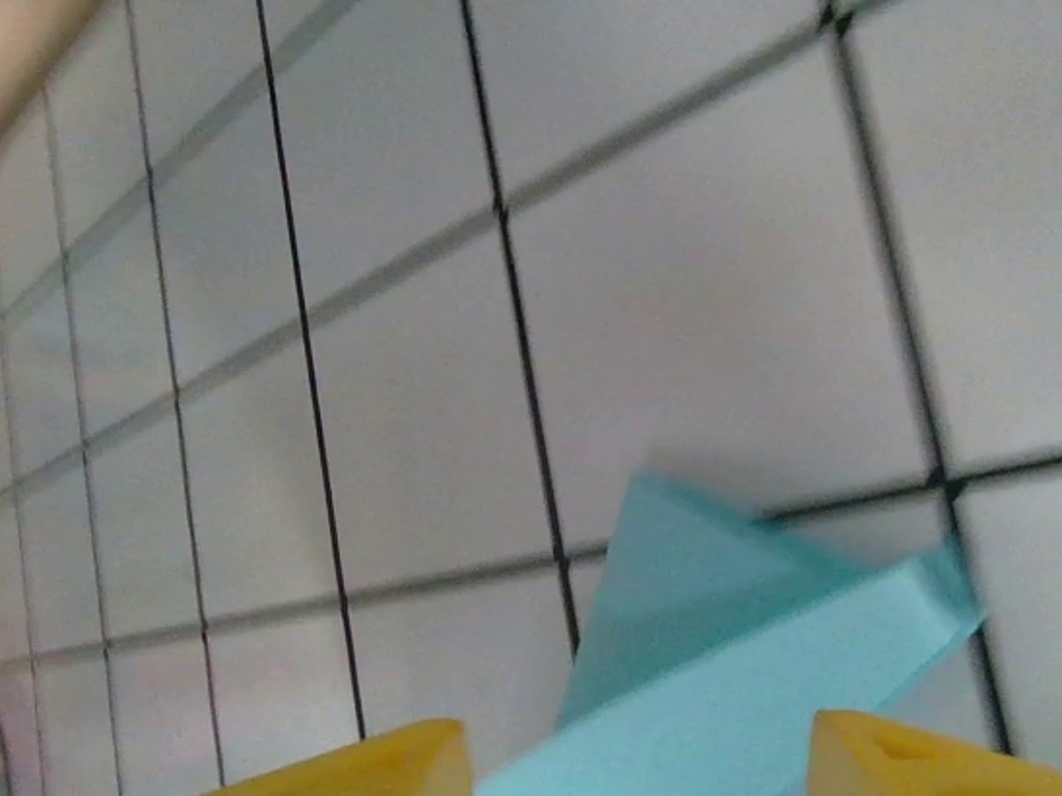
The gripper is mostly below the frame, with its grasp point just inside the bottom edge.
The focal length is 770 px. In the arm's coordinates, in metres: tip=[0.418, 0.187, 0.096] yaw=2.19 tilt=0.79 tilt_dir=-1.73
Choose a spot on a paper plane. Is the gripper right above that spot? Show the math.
Paper plane: pixel (746, 670)
Going straight down, the gripper lands at: (856, 658)
Offset right in the image ≈ -0.022 m
Offset up in the image ≈ -0.004 m
Image right, in the arm's axes = (cos(yaw), sin(yaw)) = (cos(2.19), sin(2.19)) = (-0.580, 0.814)
Image up, in the arm's axes = (-sin(yaw), cos(yaw)) = (-0.814, -0.580)
Move = offset right × image right + offset up × image up = -0.022 × (-0.580, 0.814) + (-0.004) × (-0.814, -0.580) = (0.016, -0.016) m
Target = tip + move = (0.418, 0.187) + (0.016, -0.016) = (0.434, 0.171) m
Length of the move = √(0.016² + (-0.016)²) = 0.023 m
Lined up (within 0.02 m)? 0.023 ≥ 0.02, so no
